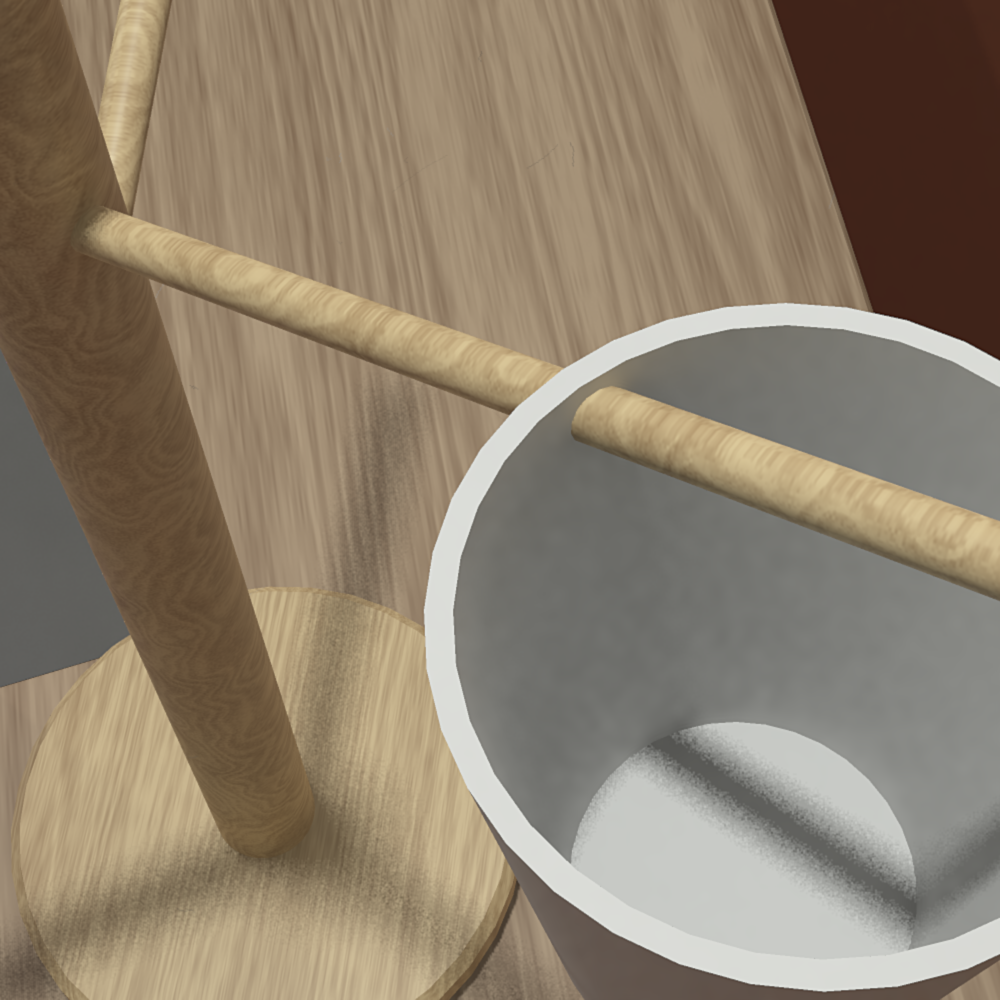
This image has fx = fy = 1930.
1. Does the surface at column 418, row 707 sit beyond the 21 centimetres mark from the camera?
Yes
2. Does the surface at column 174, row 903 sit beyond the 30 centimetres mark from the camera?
Yes
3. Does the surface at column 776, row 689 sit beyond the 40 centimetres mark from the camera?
No
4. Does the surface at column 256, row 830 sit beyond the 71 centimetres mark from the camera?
No
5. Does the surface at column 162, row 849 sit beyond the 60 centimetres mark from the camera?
No
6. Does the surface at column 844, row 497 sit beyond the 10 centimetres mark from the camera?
Yes
